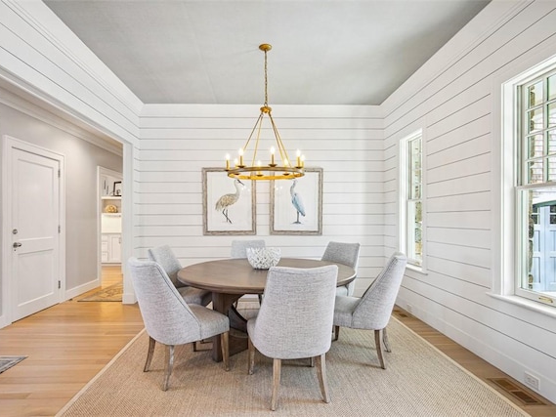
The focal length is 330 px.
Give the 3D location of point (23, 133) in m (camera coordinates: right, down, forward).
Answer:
(-3.05, -0.90, 3.82)

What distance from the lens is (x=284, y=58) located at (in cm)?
325

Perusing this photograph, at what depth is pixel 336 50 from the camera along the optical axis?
3125mm

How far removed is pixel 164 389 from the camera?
7.25ft

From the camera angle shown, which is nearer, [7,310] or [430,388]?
[430,388]

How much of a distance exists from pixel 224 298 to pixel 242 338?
1.60ft

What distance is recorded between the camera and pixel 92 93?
128 inches

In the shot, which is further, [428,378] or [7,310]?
[7,310]

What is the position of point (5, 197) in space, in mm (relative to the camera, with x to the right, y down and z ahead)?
(-3035, -120, 3530)

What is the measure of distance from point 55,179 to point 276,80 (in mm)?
3304

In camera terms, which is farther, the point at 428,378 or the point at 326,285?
the point at 428,378

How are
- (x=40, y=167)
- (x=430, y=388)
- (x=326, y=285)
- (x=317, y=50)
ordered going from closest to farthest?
(x=326, y=285)
(x=430, y=388)
(x=317, y=50)
(x=40, y=167)

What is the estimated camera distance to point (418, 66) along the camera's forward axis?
356 centimetres

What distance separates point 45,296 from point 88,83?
2.81m

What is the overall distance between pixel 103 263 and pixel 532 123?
312 inches

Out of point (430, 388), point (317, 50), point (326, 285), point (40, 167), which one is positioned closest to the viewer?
point (326, 285)

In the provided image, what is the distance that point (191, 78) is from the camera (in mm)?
3701

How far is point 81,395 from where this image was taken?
2131 millimetres

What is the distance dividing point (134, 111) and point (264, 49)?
2.24 metres

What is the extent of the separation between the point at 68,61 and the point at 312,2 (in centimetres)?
214

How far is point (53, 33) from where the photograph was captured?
254cm

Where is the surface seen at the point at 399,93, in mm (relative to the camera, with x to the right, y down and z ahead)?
(1518, -1449, 4162)

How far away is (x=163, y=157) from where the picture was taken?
4.57 m
